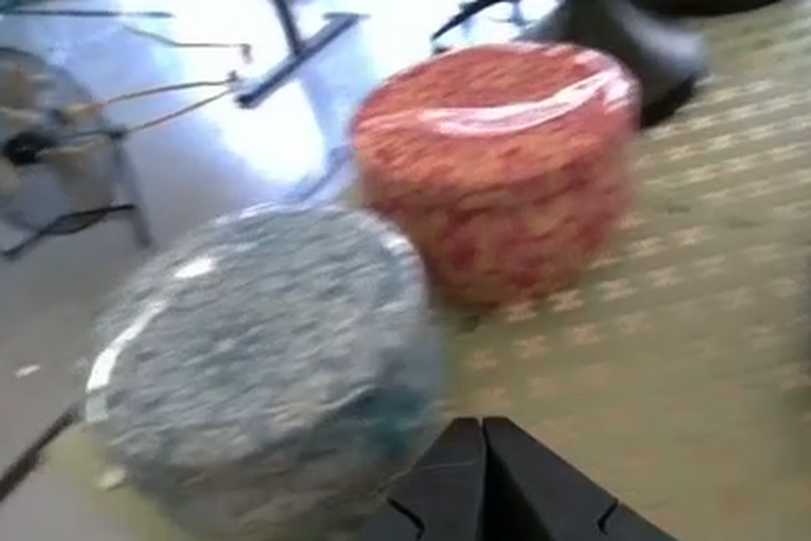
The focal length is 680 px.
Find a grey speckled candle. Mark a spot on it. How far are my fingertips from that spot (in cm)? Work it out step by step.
Where the fingertips would meet: pixel (476, 447), depth ~ 11.0 cm
Grey speckled candle: pixel (263, 373), depth ~ 10.4 cm
Forward = object depth - fingertip depth = 10.4 - 11.0 = -0.6 cm
Right of the fingertips ~ -3.3 cm
Down from the fingertips ~ -1.2 cm
Distance = sqrt(forward**2 + right**2 + down**2) = sqrt((-0.6)**2 + (-3.3)**2 + (-1.2)**2) = 3.6 cm
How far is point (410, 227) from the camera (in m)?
0.133
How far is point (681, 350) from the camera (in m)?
0.134
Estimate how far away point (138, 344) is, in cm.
11.4
